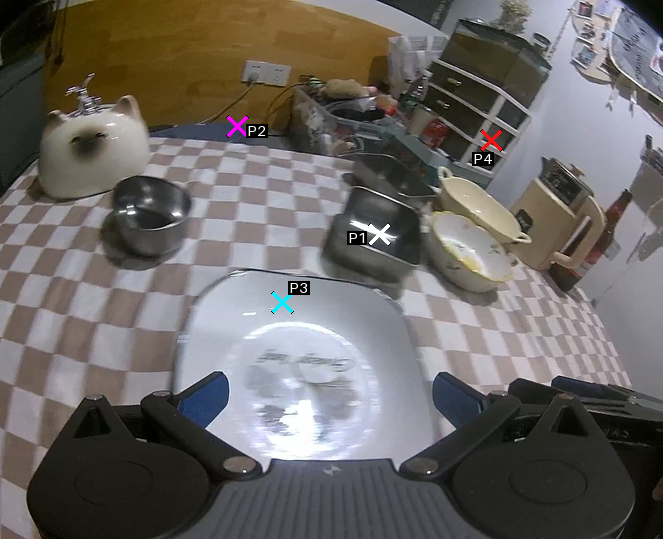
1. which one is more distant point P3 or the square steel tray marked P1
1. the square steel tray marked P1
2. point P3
1. the square steel tray marked P1
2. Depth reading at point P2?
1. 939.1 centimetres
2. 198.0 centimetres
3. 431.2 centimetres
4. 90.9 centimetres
4. 90.9 centimetres
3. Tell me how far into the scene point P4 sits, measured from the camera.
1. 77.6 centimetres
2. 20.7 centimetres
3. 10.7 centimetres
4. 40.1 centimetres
1. 77.6 centimetres
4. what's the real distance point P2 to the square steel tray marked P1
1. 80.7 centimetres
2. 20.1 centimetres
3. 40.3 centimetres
1. 80.7 centimetres
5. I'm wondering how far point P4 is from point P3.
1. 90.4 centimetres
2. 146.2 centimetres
1. 90.4 centimetres
